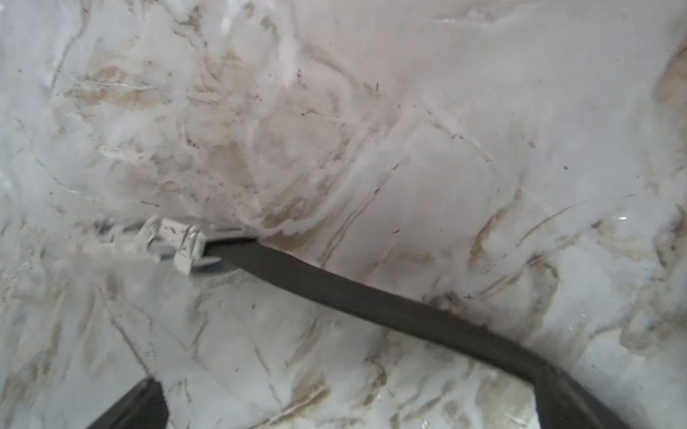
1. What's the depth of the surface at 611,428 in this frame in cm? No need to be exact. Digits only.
7
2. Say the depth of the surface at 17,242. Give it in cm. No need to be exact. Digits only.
22
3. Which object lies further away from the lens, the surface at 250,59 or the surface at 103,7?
surface at 103,7
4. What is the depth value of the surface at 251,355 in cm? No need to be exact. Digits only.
16
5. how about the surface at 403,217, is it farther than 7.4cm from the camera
Yes.
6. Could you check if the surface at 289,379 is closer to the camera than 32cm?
Yes.
